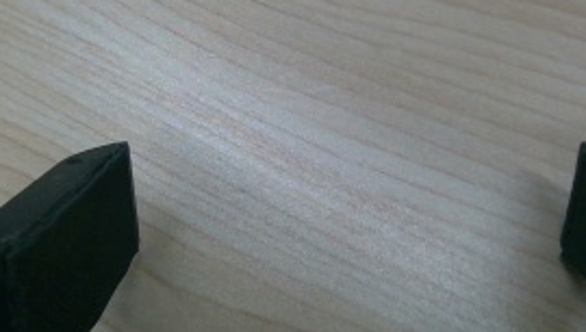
Quick sanity check: point <330, 64> more than 0.05 meters out from the camera? Answer yes or no.
Answer:
yes
Give an estimate of the distance between point <257, 159> and point <330, 64>.
Answer:
0.030 meters
How long would a straight line from point <511, 176> to point <179, 57> be?
Answer:
0.084 meters
